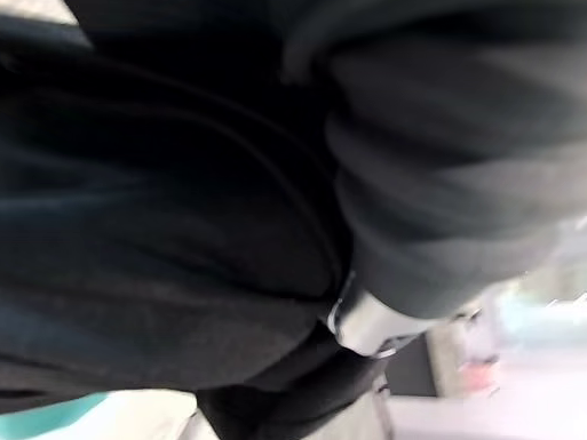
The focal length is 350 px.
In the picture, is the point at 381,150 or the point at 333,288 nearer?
the point at 381,150

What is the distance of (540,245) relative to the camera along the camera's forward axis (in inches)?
3.53

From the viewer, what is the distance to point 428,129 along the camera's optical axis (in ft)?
0.250

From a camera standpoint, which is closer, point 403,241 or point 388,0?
point 388,0

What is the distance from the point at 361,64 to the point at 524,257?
6.4cm

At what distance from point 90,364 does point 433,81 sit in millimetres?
126

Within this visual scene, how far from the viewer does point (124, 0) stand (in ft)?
0.320

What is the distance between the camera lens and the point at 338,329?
0.122 m

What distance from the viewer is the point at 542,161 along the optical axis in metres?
0.076

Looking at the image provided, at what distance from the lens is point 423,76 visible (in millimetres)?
69

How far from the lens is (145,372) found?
0.113 meters

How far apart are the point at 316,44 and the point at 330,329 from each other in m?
0.095

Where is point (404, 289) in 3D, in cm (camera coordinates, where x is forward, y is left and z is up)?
(10.3, -3.3, -2.1)

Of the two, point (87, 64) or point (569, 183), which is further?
point (87, 64)

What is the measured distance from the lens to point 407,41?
0.224ft

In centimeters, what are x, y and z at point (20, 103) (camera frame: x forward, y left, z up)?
(12.9, 10.0, 4.2)

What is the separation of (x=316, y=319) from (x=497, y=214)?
0.068 meters

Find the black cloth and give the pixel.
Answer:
(143, 247)
